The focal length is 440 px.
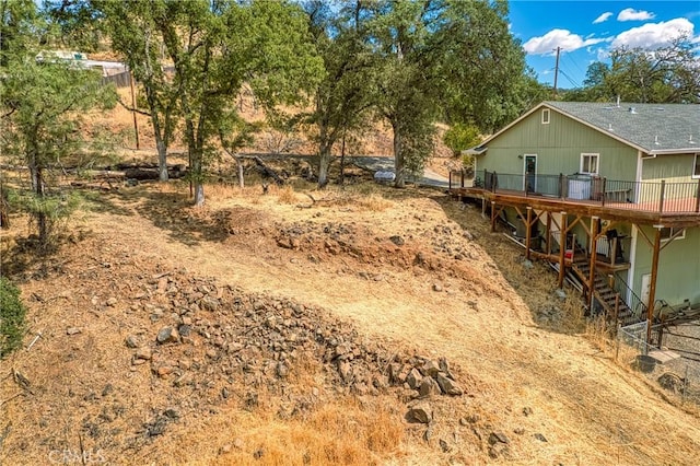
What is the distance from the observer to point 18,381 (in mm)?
9570

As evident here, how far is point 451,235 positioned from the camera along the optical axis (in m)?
16.7

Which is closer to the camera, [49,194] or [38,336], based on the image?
[38,336]

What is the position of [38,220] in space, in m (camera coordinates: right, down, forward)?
(-9.35, -0.38, 13.17)

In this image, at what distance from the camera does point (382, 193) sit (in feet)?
72.3

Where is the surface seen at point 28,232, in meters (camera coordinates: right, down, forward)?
(-10.39, -0.02, 14.19)

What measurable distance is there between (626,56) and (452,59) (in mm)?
19459

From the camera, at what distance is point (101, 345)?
405 inches

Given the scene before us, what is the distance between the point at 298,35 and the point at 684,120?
52.5ft

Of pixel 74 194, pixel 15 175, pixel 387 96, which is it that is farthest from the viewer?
pixel 387 96

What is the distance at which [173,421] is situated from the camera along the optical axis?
8641 mm

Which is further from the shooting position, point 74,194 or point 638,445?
point 74,194

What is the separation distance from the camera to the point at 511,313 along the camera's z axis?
44.0ft

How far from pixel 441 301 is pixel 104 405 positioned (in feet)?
29.3

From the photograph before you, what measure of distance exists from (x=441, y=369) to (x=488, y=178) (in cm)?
1256

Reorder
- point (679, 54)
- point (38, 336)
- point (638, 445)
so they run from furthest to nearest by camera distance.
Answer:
point (679, 54) > point (38, 336) > point (638, 445)

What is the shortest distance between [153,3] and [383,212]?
11280mm

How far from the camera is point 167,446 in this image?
26.5 ft

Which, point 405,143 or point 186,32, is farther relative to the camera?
point 405,143

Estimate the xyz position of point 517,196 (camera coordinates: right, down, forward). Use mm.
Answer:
(6516, -1422, 17016)

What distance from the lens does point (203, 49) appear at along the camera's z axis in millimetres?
16359

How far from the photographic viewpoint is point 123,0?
51.5 feet

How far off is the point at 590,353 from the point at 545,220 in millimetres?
7092
